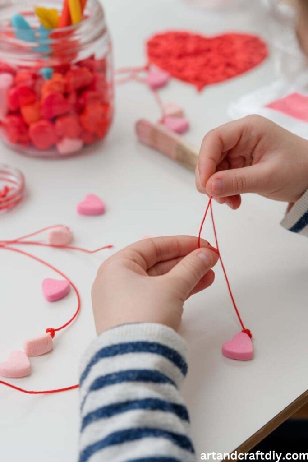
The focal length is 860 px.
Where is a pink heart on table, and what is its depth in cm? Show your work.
Position in the image: (238, 347)
Opposite edges: (222, 350), (252, 345)
Size in pixels = √((252 - 222)² + (350 - 345)²) = 30 px
Physical size ≈ 1.6 cm
Depth = focal length · physical size / size in pixels = 860 · 1.6 / 30 = 45.9 cm
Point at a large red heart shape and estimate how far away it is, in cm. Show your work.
Position in the image: (205, 56)
Opposite edges: (148, 55), (266, 56)
Size in pixels = √((266 - 148)² + (56 - 55)²) = 118 px
Physical size ≈ 9.8 cm
Depth = focal length · physical size / size in pixels = 860 · 9.8 / 118 = 71.4 cm
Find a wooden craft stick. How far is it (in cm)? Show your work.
Position in the image: (167, 143)
Opposite edges: (135, 123), (197, 162)
Size in pixels = √((197 - 135)² + (162 - 123)²) = 73 px
Physical size ≈ 5.0 cm
Depth = focal length · physical size / size in pixels = 860 · 5.0 / 73 = 58.9 cm
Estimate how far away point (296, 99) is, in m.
0.632
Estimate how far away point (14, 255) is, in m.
0.514
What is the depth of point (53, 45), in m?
0.559
